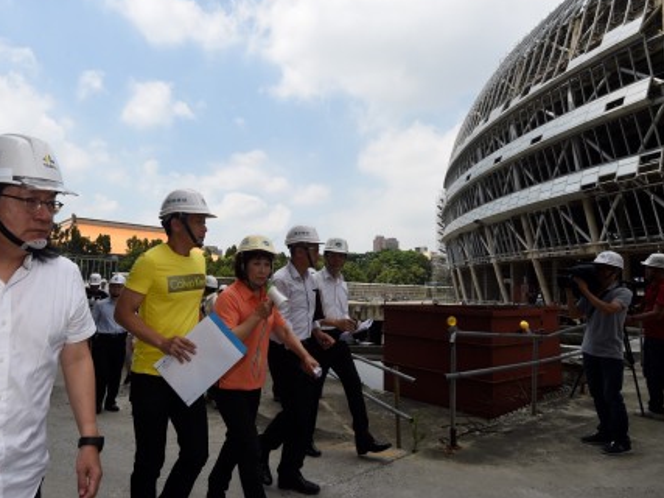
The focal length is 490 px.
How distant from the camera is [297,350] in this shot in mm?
3759

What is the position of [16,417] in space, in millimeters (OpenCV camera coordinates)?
(-1089, 582, 1604)

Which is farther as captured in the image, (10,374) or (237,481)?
(237,481)

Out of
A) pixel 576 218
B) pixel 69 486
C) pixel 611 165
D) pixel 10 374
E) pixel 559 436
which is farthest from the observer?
pixel 576 218

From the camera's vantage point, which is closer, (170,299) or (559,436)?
(170,299)

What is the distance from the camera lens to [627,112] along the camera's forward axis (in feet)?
95.7

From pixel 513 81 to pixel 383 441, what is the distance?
43940mm

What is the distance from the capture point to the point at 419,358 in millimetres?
7646

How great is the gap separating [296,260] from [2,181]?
3.27 metres

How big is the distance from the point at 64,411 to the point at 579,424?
6.63 metres

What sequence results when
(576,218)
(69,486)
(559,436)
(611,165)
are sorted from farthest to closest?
(576,218), (611,165), (559,436), (69,486)

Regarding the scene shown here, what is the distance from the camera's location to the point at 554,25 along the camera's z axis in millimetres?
38840

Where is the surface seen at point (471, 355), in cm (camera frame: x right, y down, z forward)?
(190, 146, 696)

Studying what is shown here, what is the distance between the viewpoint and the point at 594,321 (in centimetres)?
576

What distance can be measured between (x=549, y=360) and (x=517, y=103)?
3617 cm

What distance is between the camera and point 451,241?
58.7 m

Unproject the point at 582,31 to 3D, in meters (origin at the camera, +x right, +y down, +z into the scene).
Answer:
(17.21, -15.07, 35.28)

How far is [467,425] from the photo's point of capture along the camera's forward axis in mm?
6278

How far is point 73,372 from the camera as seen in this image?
194cm

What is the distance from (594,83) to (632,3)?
4.93m

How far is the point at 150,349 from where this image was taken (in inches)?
118

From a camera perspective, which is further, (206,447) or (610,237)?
(610,237)

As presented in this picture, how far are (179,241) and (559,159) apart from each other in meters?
36.4
